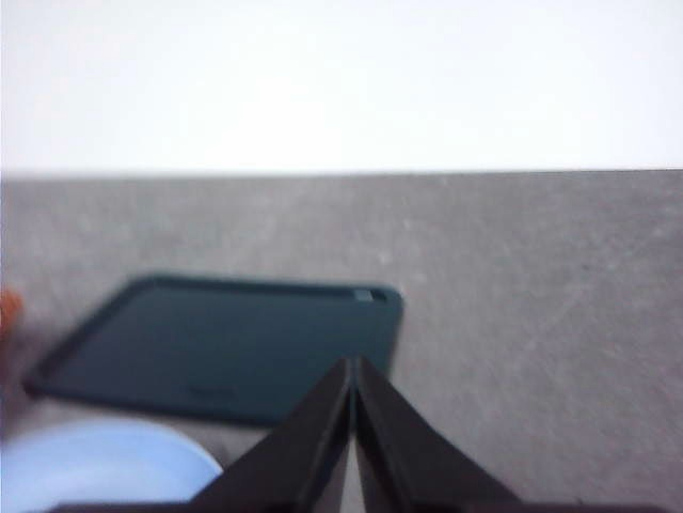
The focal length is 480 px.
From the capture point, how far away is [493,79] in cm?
65.2

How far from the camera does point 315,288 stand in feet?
1.433

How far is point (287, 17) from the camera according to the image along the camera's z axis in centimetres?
66.5

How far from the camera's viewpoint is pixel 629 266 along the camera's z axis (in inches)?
17.46

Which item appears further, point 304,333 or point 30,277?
point 30,277

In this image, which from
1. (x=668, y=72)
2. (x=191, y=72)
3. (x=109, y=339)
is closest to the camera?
(x=109, y=339)

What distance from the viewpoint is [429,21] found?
24.99 inches

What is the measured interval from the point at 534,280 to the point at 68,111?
76.6cm

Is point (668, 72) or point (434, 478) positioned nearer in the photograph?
point (434, 478)

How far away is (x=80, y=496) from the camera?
273mm

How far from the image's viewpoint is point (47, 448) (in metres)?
0.277

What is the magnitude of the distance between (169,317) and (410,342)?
0.205 m

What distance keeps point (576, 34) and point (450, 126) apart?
18.8cm

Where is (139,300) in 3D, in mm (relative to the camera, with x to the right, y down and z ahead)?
(-192, 41, 441)

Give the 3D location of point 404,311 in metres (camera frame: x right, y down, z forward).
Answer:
(0.045, 0.047, 0.403)

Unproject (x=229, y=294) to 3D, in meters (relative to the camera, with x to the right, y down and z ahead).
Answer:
(-0.109, 0.035, 0.437)

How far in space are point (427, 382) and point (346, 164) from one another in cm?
47.9

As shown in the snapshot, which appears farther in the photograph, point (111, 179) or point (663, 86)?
point (111, 179)

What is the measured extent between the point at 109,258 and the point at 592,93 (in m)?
0.632

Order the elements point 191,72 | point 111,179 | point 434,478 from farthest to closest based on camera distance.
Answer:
point 111,179, point 191,72, point 434,478

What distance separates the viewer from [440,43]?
2.111ft

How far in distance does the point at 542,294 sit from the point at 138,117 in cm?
67.0

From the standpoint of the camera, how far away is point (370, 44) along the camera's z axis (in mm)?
661
